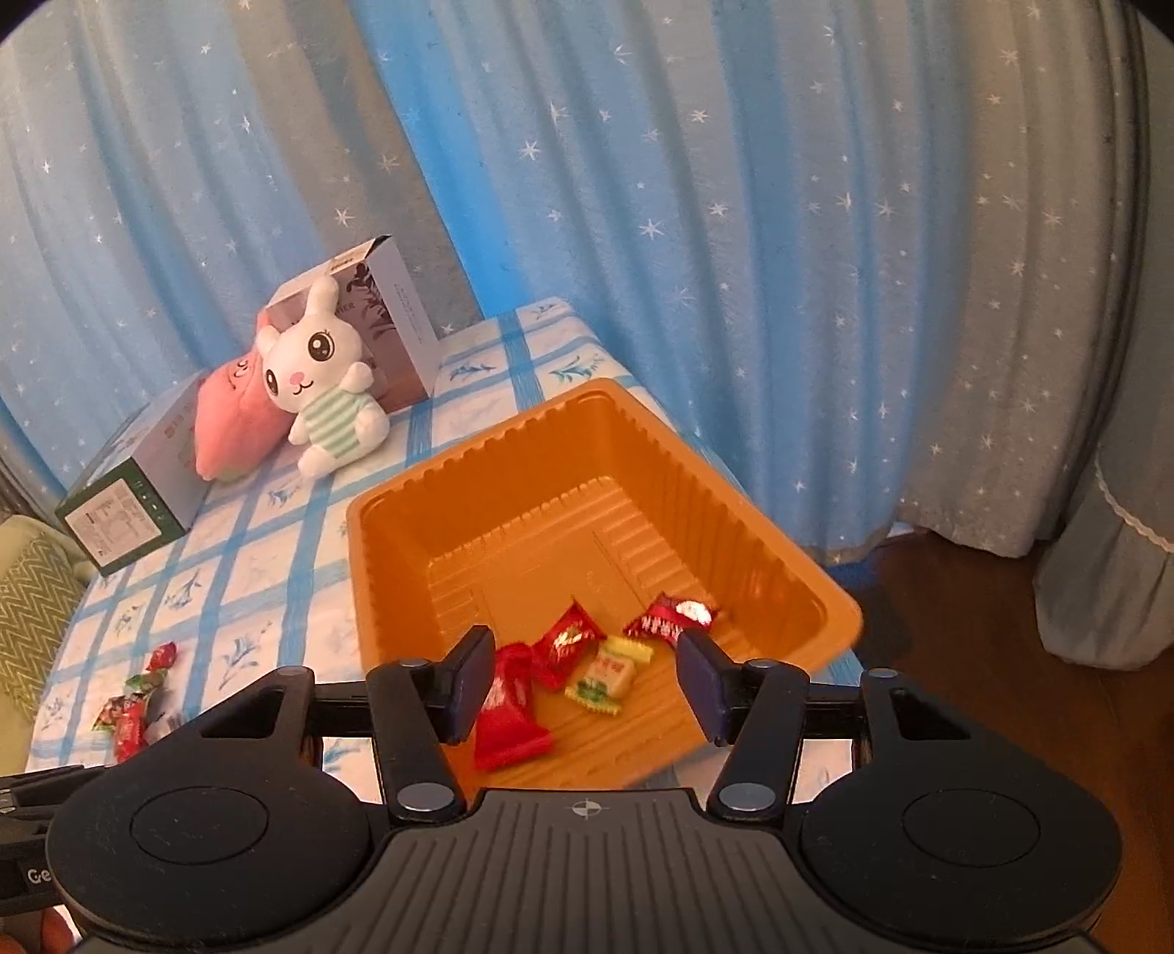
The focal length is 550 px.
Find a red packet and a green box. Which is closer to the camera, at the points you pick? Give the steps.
Red packet: pixel (560, 647), depth ≈ 29.5 cm
Green box: pixel (136, 498), depth ≈ 51.4 cm
Comparison: 29.5 < 51.4
Closer: red packet
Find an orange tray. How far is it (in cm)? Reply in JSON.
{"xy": [580, 498], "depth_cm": 40.7}
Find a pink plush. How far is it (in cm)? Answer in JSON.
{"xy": [242, 425], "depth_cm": 56.6}
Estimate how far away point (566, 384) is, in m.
0.53
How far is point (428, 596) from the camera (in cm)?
37.2
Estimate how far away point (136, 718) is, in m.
0.31
